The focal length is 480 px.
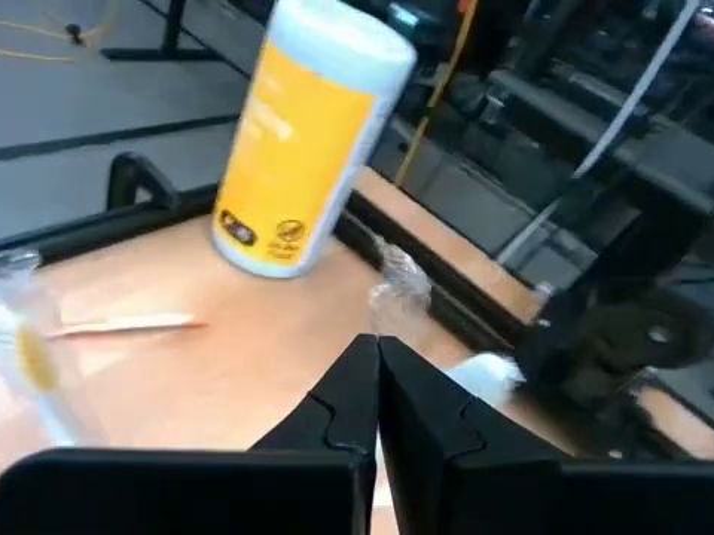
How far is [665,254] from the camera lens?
0.758m

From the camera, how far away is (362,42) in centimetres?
32.9

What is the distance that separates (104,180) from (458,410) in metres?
1.940

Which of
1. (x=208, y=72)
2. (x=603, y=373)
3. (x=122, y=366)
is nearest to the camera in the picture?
(x=122, y=366)

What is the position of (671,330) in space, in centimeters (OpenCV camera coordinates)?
(23.6, 4.8, 37.2)

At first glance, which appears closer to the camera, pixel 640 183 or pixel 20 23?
pixel 640 183

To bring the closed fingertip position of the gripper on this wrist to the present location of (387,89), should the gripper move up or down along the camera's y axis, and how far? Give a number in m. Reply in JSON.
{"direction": "up", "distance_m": 0.148}

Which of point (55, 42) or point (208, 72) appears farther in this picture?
point (208, 72)

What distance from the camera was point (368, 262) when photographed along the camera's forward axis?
0.517 meters

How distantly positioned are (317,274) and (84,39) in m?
2.670

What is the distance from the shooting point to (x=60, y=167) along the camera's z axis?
1684mm

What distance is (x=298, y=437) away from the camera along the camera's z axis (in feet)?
0.202

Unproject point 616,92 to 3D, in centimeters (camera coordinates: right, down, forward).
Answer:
(43.4, -29.3, 83.2)

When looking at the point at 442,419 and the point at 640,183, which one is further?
the point at 640,183

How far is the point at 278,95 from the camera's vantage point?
1.112 ft

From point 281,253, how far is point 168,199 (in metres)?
0.111

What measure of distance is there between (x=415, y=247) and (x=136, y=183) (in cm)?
29.7

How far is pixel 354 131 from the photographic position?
35.3cm

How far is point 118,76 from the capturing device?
230.1cm

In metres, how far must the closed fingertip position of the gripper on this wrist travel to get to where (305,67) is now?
0.267

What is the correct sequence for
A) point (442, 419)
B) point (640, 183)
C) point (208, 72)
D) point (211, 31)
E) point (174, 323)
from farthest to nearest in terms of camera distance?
point (211, 31)
point (208, 72)
point (640, 183)
point (174, 323)
point (442, 419)

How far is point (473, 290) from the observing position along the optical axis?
0.529 meters

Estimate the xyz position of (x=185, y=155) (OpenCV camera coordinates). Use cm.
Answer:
(-74.9, -48.8, 205.6)

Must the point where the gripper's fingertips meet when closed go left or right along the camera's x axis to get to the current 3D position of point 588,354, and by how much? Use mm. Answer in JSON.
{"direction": "right", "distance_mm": 200}

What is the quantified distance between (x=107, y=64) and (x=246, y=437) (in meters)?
2.606

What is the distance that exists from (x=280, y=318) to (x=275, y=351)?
3.6cm

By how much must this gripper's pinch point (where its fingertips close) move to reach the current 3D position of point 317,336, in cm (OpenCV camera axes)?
(-3.8, 3.9, 29.8)
